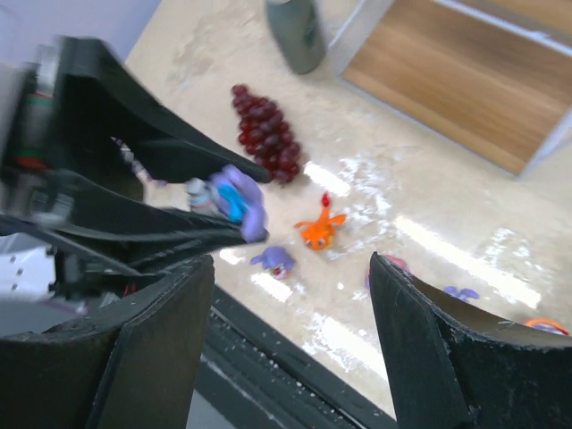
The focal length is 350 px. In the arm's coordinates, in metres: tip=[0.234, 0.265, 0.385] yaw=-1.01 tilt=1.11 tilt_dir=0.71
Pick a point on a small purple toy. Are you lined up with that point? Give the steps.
Small purple toy: at (277, 261)
Where the gripper would land if it went straight down: (367, 284)
Gap right in the picture ≈ -0.117 m
Gap up in the picture ≈ 0.031 m
Picture right, in the arm's axes = (cos(yaw), sin(yaw)) = (cos(-1.01), sin(-1.01)) = (0.532, -0.847)
Picture up, in the arm's axes = (-sin(yaw), cos(yaw)) = (0.847, 0.532)
Move = gap right · picture right + gap up · picture up = -0.117 · (0.532, -0.847) + 0.031 · (0.847, 0.532) = (-0.036, 0.116) m
Goal = tip + move = (0.234, 0.265) + (-0.036, 0.116) = (0.198, 0.381) m
Distance to move = √((-0.036)² + 0.116²) = 0.121 m
Lined up (within 0.02 m)? 0.121 ≥ 0.02, so no
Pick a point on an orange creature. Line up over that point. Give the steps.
Orange creature: at (318, 234)
Where the gripper would land if it went straight down: (367, 284)
Gap right in the picture ≈ -0.055 m
Gap up in the picture ≈ 0.064 m
Picture right, in the arm's axes = (cos(yaw), sin(yaw)) = (cos(-1.01), sin(-1.01)) = (0.532, -0.847)
Picture up, in the arm's axes = (-sin(yaw), cos(yaw)) = (0.847, 0.532)
Move = gap right · picture right + gap up · picture up = -0.055 · (0.532, -0.847) + 0.064 · (0.847, 0.532) = (0.025, 0.081) m
Goal = tip + move = (0.234, 0.265) + (0.025, 0.081) = (0.259, 0.346) m
Distance to move = √(0.025² + 0.081²) = 0.085 m
Lined up before moving (within 0.02 m)? 0.085 ≥ 0.02, so no
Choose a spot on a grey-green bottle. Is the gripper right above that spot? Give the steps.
Grey-green bottle: at (292, 18)
Where the gripper would land if it went straight down: (367, 284)
Gap right in the picture ≈ -0.070 m
Gap up in the picture ≈ 0.339 m
Picture right, in the arm's axes = (cos(yaw), sin(yaw)) = (cos(-1.01), sin(-1.01)) = (0.532, -0.847)
Picture up, in the arm's axes = (-sin(yaw), cos(yaw)) = (0.847, 0.532)
Move = gap right · picture right + gap up · picture up = -0.070 · (0.532, -0.847) + 0.339 · (0.847, 0.532) = (0.250, 0.240) m
Goal = tip + move = (0.234, 0.265) + (0.250, 0.240) = (0.484, 0.505) m
Distance to move = √(0.250² + 0.240²) = 0.347 m
Lined up (within 0.02 m)? 0.347 ≥ 0.02, so no
